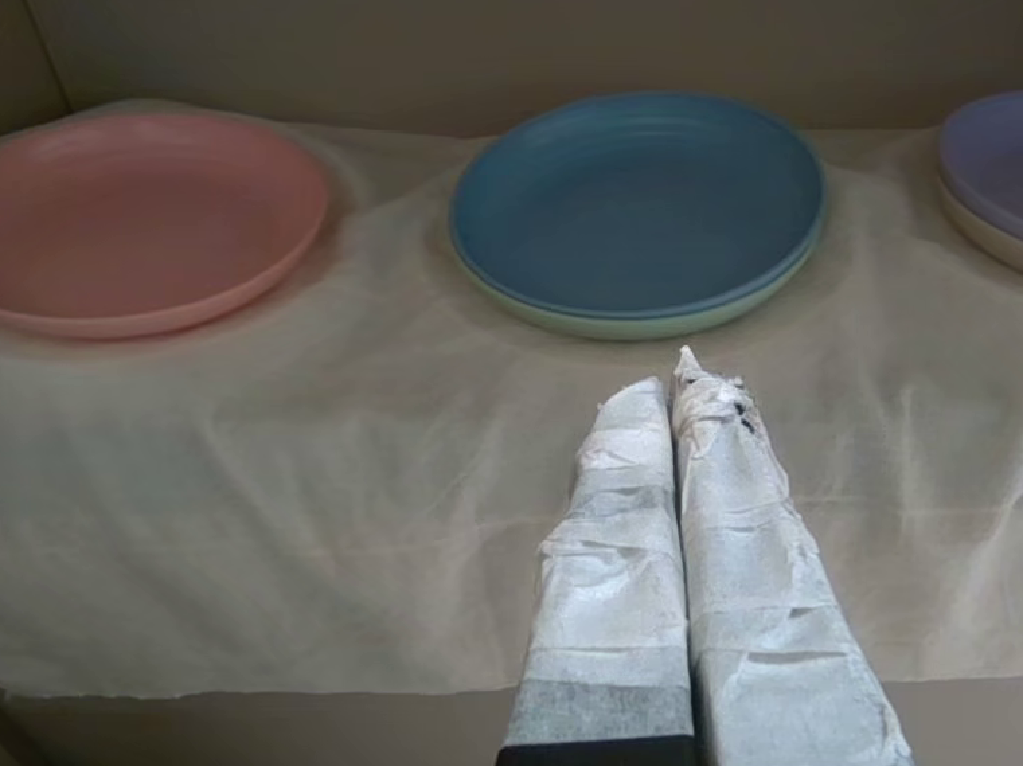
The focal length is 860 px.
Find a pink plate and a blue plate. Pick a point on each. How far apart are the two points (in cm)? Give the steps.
Pink plate: at (127, 223), depth ≈ 47.1 cm
Blue plate: at (640, 203), depth ≈ 47.1 cm
Difference in the image plane ≈ 28.3 cm
Depth difference = 47.1 - 47.1 = 0.0 cm
Distance = √(difference in the image plane² + depth difference²) = √(28.3² + 0.0²) = 28.3 cm
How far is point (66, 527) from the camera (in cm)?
41.1
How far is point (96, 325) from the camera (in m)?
0.388
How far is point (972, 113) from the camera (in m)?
0.487
